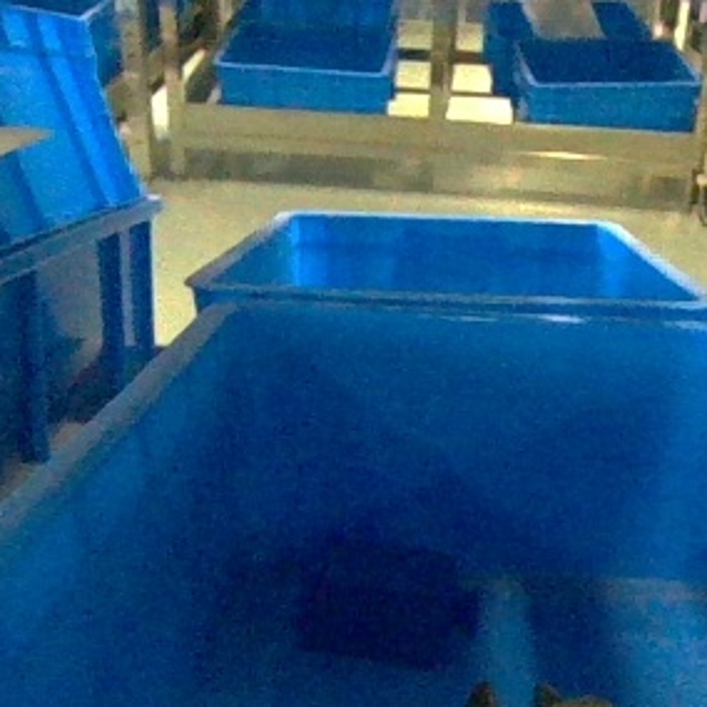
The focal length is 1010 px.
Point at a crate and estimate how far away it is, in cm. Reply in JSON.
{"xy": [451, 262], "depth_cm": 96.9}
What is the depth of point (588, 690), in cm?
49.6
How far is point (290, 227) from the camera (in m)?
0.92
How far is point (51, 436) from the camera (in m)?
0.73
